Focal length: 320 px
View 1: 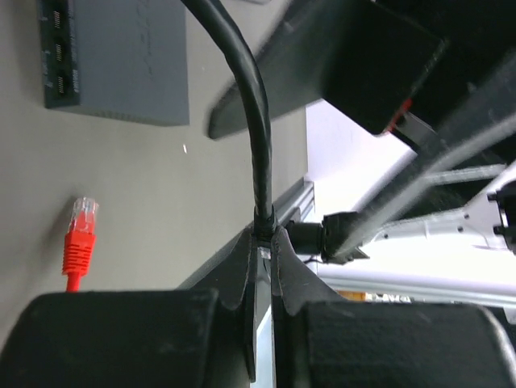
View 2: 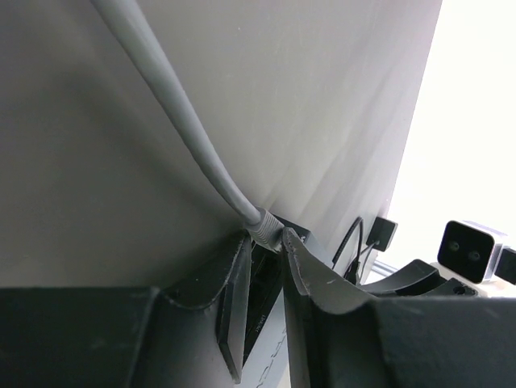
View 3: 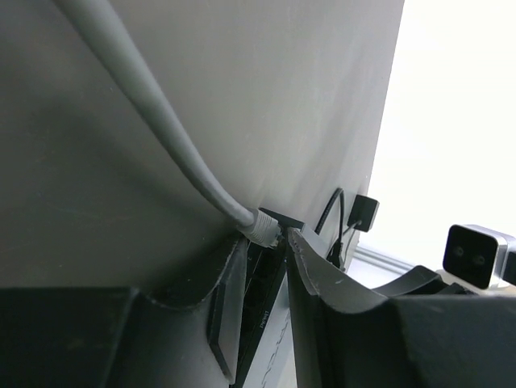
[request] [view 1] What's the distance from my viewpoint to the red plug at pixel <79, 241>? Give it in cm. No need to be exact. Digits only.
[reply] 17
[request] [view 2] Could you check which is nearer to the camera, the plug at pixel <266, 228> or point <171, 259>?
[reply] point <171, 259>
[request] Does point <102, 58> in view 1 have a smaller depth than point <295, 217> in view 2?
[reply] yep
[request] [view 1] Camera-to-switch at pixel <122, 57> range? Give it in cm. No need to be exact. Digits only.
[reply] 18
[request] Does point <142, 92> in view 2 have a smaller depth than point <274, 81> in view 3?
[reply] yep
